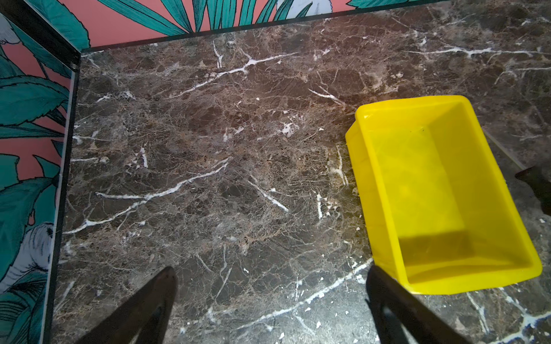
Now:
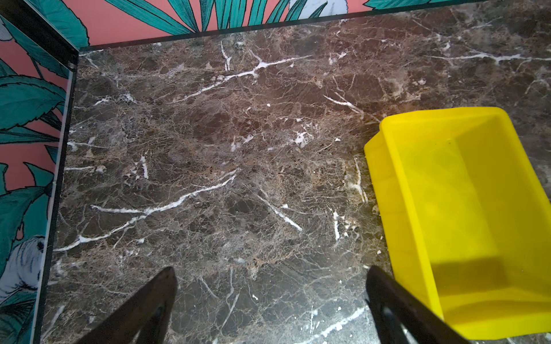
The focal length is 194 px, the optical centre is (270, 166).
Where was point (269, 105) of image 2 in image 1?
[258, 99]
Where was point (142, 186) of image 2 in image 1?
[142, 174]
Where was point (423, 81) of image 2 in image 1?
[400, 74]
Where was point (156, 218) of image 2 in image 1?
[155, 203]
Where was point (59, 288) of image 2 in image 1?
[69, 266]
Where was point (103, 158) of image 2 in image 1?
[106, 150]
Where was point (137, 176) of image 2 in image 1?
[137, 166]
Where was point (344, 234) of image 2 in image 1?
[327, 213]
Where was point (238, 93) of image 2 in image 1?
[230, 88]
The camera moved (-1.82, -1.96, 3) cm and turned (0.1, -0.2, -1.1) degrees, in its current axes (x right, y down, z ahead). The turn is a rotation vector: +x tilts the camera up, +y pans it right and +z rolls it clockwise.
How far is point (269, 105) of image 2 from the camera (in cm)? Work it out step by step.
In image 1: (258, 99)
Lens distortion: small
Without the rotation = (258, 99) rotated by (-0.1, 0.2, 1.1) degrees = (260, 99)
Parallax in x = 260 - 269 = -9 px, too small to triangulate
Estimated depth: about 35.3 cm
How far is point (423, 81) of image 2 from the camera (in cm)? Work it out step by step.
In image 1: (400, 74)
Lens distortion: small, but non-square pixels can throw off triangulation
Estimated depth: about 37.0 cm
